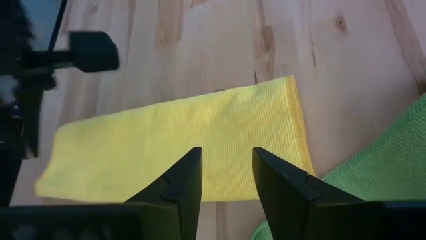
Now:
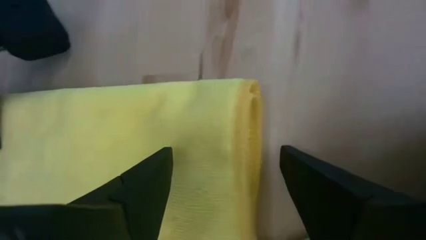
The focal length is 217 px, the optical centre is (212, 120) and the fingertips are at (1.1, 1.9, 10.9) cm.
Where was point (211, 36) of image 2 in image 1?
[259, 61]
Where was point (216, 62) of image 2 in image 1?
[265, 75]
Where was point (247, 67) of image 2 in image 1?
[285, 74]
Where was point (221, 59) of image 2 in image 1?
[268, 73]
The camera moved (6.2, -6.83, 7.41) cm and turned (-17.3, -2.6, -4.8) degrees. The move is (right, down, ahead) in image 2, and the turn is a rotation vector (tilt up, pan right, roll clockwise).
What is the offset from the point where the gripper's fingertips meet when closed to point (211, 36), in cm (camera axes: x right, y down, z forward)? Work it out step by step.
Match in image 1: (259, 61)
Lens distortion: small
Corrected for the turn = (259, 61) rotated by (17.3, 2.6, 4.8) degrees = (286, -14)
Parallax in x = 286 - 211 = 75 px
Pixels from centre = 286 - 212 = 74 px
Depth = (focal length * move right - pixels from centre * move ahead) / parallax = (217 * 6.2 - 74 * 7.41) / 75 = (1345.4 - 548.34) / 75 = 797.06 / 75 = 10.6 cm
Right of the camera = (x - centre x) * depth / focal length = (211 - 212) * 10.6 / 217 = 0.0 cm
Down from the camera = (y - centre y) * depth / focal length = (36 - 120) * 10.6 / 217 = -4.1 cm
From the fingertips = (right, down, depth) - fingertips = (0.0, -4.1, 10.6) - (1.1, 1.9, 10.9) = (-1.1, -6.0, -0.3) cm
If I closed now, would that point be between the fingertips? no
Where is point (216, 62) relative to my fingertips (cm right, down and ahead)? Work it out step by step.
Match in image 1: (265, 75)
Lens distortion: small
Corrected for the turn = (265, 75) rotated by (17.3, 2.6, 4.8) degrees = (290, 4)
Parallax in x = 290 - 216 = 74 px
Pixels from centre = 290 - 212 = 78 px
Depth = (focal length * move right - pixels from centre * move ahead) / parallax = (217 * 6.2 - 78 * 7.41) / 74 = (1345.4 - 577.98) / 74 = 767.42 / 74 = 10.4 cm
Right of the camera = (x - centre x) * depth / focal length = (216 - 212) * 10.4 / 217 = 0.2 cm
Down from the camera = (y - centre y) * depth / focal length = (62 - 120) * 10.4 / 217 = -2.8 cm
From the fingertips = (right, down, depth) - fingertips = (0.2, -2.8, 10.4) - (1.1, 1.9, 10.9) = (-0.9, -4.7, -0.5) cm
If I closed now, would that point be between the fingertips? no
